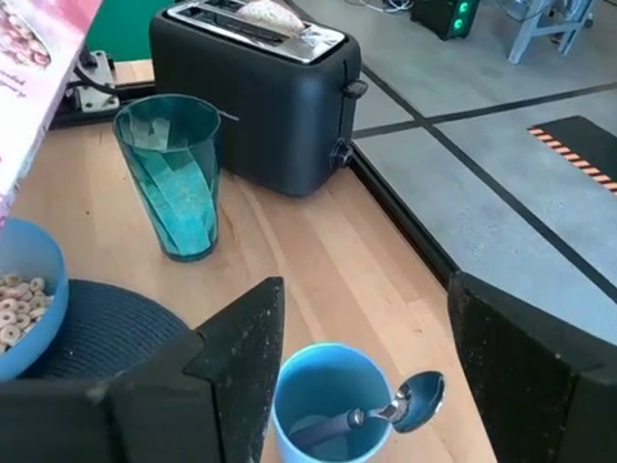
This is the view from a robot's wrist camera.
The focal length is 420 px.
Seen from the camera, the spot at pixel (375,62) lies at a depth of 2.765m.
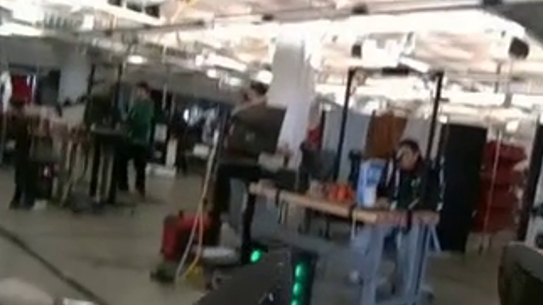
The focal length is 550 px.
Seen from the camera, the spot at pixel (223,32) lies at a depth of 5.592m.
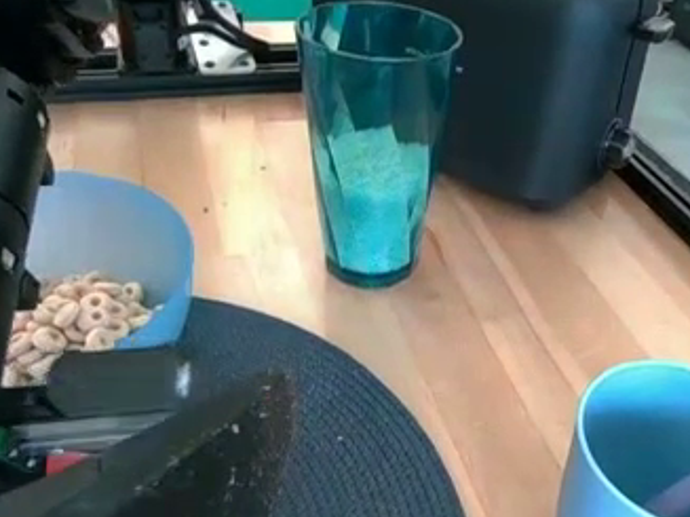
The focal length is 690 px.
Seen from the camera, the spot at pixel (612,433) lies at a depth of 0.264m.
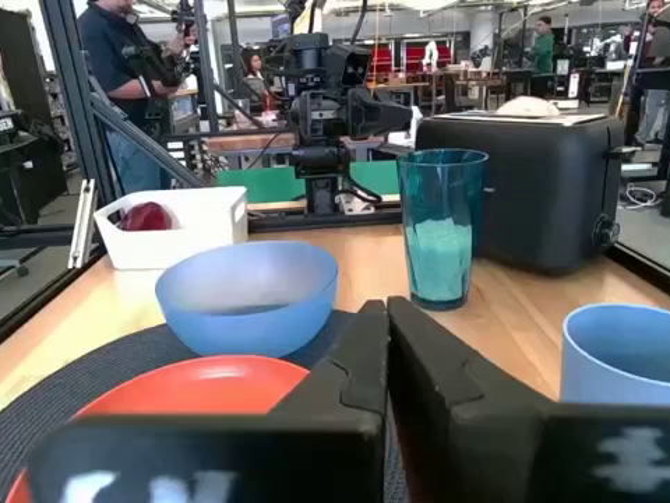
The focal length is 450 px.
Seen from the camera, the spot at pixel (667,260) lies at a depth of 2.519m.
